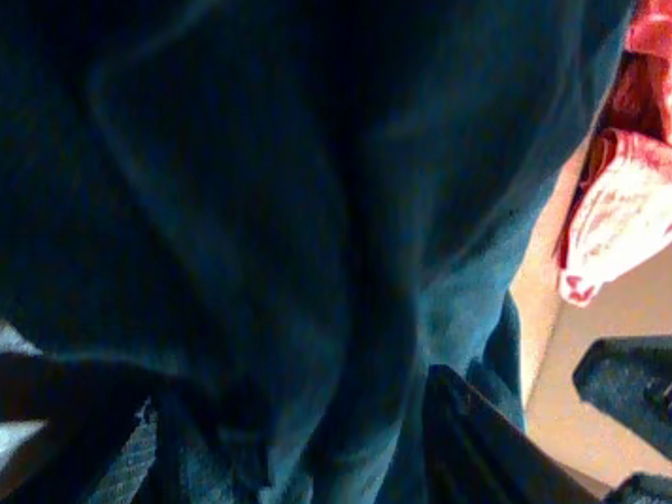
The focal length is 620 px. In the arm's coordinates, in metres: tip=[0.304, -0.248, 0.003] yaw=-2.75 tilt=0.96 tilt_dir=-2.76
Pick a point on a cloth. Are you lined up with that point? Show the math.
Cloth: pixel (199, 74)
Going straight down, the gripper lands at: (294, 399)
Offset right in the picture ≈ -0.007 m
Offset up in the picture ≈ 0.052 m
Picture right, in the arm's axes = (cos(yaw), sin(yaw)) = (cos(-2.75), sin(-2.75)) = (-0.924, -0.382)
Picture up, in the arm's axes = (-sin(yaw), cos(yaw)) = (0.382, -0.924)
Move = offset right · picture right + offset up · picture up = -0.007 · (-0.924, -0.382) + 0.052 · (0.382, -0.924) = (0.026, -0.045) m
New position = tip + move = (0.304, -0.248) + (0.026, -0.045) = (0.330, -0.293) m
Length of the move = √(0.026² + (-0.045)²) = 0.052 m
Lined up (within 0.02 m)? 0.052 ≥ 0.02, so no
